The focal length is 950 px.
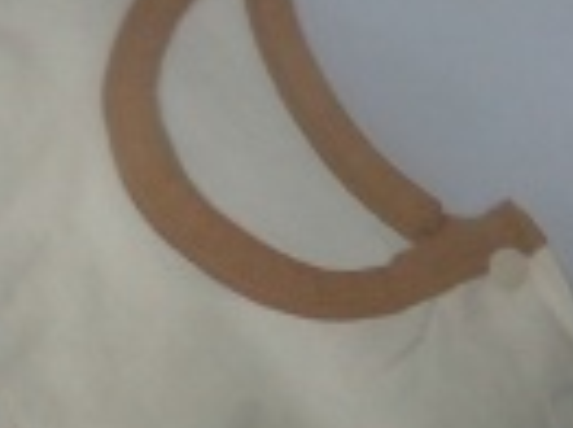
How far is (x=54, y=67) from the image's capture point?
24.0 cm

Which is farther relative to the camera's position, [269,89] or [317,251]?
[269,89]

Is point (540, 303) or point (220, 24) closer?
point (540, 303)

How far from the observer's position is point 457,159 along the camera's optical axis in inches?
8.79

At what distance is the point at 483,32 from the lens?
0.797 feet

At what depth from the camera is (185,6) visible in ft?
0.82

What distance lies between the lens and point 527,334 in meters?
0.20

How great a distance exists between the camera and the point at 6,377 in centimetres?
19.7

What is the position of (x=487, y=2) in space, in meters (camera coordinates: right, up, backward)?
(0.052, 0.054, -0.248)

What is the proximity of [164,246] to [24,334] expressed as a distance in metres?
0.04

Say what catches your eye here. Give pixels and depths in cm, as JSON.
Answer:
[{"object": "bodysuit", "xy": [80, 329], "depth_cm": 20.2}]

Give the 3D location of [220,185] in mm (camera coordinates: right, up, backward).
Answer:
(-15, 6, -221)

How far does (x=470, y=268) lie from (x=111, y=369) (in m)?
0.08

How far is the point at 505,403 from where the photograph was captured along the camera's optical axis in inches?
7.54

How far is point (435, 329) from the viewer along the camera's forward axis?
20.0 cm

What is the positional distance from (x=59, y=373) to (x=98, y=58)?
3.33 inches

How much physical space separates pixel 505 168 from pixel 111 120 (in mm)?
94

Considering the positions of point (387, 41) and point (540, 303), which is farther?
point (387, 41)
